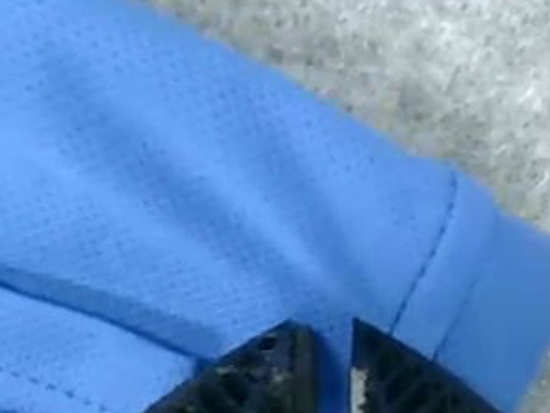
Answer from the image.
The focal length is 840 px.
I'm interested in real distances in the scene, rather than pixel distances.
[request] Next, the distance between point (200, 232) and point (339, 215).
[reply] 0.02 metres
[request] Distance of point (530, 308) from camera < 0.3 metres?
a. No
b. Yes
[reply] b.
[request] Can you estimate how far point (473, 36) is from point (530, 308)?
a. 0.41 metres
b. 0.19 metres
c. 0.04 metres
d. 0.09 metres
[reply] c.
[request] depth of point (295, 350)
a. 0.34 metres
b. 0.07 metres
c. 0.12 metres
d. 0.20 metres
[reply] c.
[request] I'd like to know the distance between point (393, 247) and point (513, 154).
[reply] 0.02 metres
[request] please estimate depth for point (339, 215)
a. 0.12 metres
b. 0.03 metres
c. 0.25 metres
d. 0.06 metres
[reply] a.
